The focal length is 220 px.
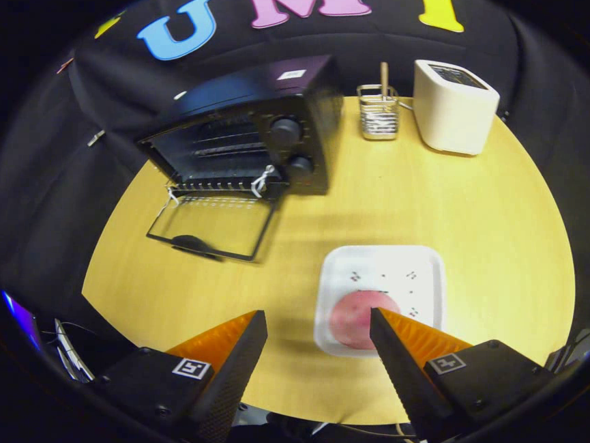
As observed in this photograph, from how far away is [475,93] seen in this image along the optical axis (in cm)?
19.1

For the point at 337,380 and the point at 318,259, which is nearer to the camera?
the point at 337,380

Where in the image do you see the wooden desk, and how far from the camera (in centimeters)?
(476,207), 25.4 centimeters

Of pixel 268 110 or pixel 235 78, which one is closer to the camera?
pixel 268 110

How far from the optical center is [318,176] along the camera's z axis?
0.304 metres

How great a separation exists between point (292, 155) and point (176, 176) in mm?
293

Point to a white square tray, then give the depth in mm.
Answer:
(381, 276), 257 mm

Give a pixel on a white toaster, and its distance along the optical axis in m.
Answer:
(455, 108), 0.237 m

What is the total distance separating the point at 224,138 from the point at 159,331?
438mm

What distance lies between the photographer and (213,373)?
2.72 inches

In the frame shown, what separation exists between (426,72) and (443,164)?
197mm

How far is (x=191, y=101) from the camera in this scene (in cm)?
29.1

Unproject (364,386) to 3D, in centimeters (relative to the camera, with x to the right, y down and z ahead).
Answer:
(7.5, 22.6, 18.6)

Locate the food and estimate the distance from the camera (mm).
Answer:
(355, 317), 236 mm

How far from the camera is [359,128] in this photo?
1.416 ft

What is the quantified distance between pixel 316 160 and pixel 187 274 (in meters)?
0.307

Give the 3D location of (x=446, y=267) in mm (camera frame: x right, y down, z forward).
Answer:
(191, 68, 232)

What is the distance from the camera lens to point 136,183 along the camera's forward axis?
64.2cm

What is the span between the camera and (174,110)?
29.1cm

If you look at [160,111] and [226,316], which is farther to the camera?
[160,111]

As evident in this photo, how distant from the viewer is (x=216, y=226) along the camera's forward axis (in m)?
0.389

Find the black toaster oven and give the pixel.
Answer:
[258,133]

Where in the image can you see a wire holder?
(378, 113)
